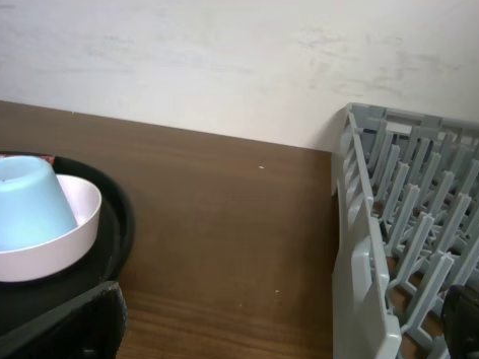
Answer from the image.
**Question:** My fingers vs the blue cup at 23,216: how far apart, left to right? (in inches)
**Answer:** Looks like 8.1 in to the left.

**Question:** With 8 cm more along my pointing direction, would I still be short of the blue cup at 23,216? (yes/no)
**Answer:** yes

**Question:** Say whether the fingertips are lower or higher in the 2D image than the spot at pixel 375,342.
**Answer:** The fingertips are higher in the 2D image.

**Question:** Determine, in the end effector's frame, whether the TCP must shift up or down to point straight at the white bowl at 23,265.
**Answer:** It's down in the gripper's frame.

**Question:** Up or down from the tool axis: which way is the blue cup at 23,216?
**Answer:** Move down.

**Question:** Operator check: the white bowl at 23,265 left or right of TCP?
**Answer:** I'd say left.

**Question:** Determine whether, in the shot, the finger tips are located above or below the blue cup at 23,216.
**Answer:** The finger tips appear below the blue cup at 23,216 in the shot.

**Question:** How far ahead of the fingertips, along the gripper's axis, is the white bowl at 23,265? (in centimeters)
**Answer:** About 13.7 cm, forward only.

